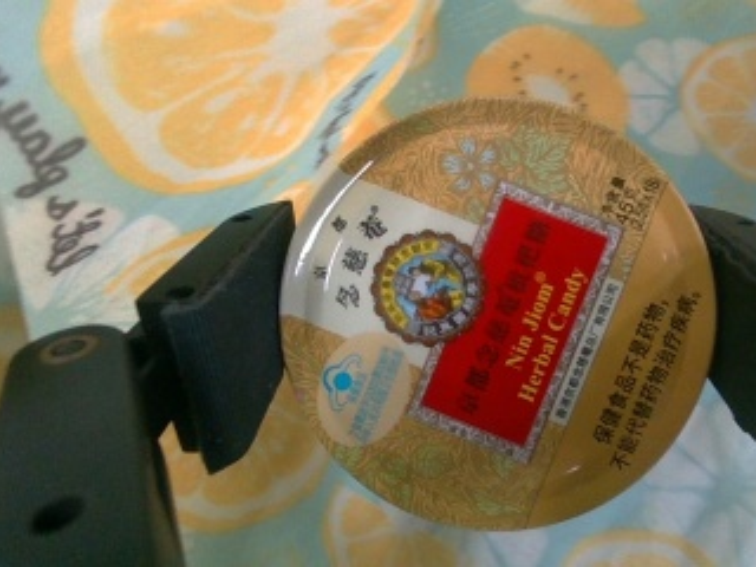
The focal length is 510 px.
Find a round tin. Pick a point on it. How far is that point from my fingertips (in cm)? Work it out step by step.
Where the fingertips would meet: at (473, 261), depth: about 10.8 cm
Round tin: at (497, 296), depth: about 7.6 cm
Ahead = object depth - fingertip depth = 7.6 - 10.8 = -3.2 cm
Right of the fingertips: about 0.2 cm
Down from the fingertips: about 0.7 cm
Total distance = sqrt(ahead^2 + right^2 + down^2) = sqrt((-3.2)^2 + 0.2^2 + 0.7^2) = 3.3 cm
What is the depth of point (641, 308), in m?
0.076
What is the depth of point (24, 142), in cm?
13.0
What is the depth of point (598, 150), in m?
0.076
